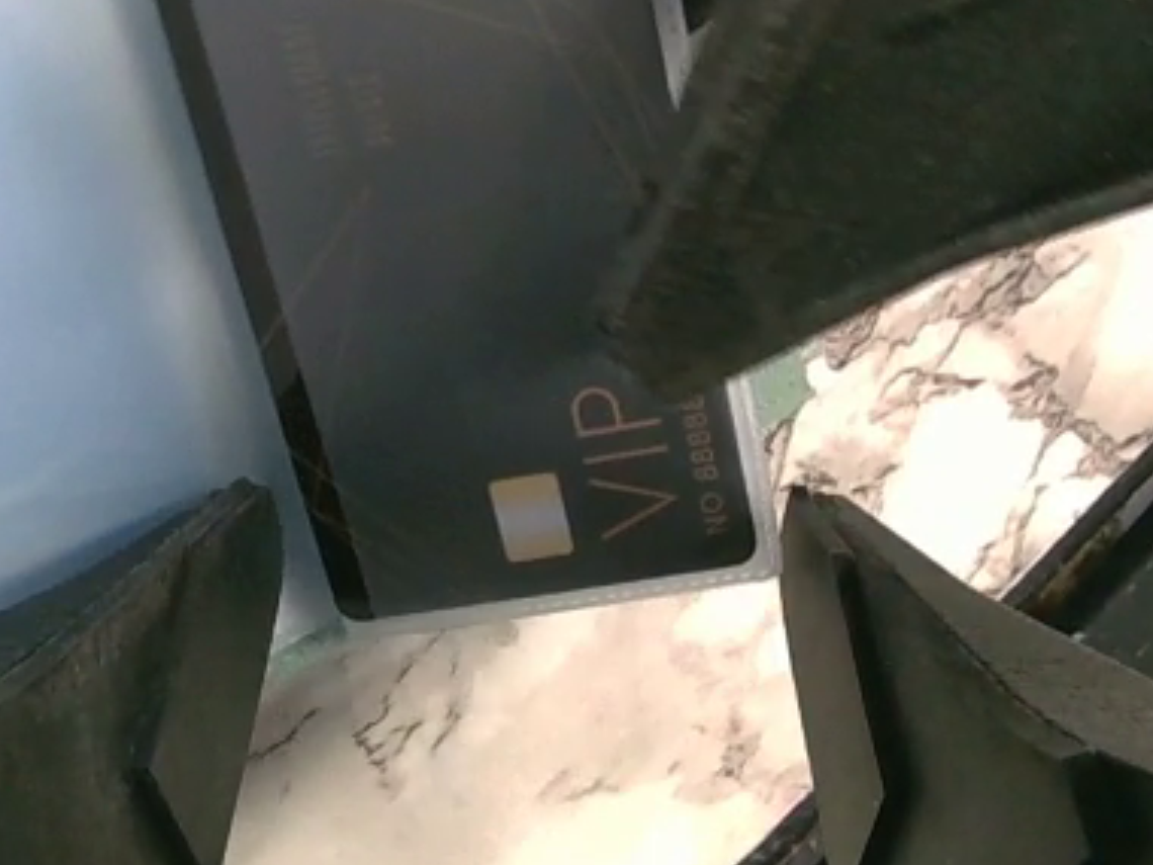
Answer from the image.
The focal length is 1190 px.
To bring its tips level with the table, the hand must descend three centimetres.
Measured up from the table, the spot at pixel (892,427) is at zero centimetres.
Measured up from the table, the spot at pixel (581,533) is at four centimetres.
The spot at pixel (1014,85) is ten centimetres above the table.
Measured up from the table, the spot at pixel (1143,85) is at ten centimetres.
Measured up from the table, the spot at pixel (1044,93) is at ten centimetres.
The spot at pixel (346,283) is three centimetres above the table.
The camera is fifteen centimetres above the table.
